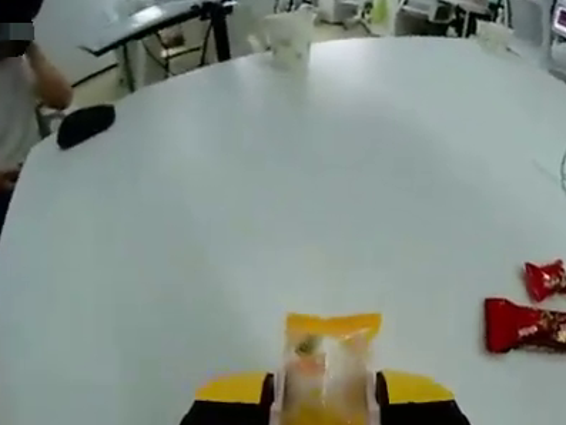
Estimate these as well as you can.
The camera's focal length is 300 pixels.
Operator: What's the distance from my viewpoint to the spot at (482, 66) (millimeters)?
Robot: Estimated at 474 mm.
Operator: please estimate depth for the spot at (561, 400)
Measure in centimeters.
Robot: About 9.4 cm.
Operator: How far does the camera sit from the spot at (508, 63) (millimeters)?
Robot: About 525 mm.
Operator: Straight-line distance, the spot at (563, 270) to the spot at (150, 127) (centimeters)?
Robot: Looks like 43.1 cm.
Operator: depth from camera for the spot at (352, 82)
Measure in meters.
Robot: Roughly 0.377 m from the viewpoint.
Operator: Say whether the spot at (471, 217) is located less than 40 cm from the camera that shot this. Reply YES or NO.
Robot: YES
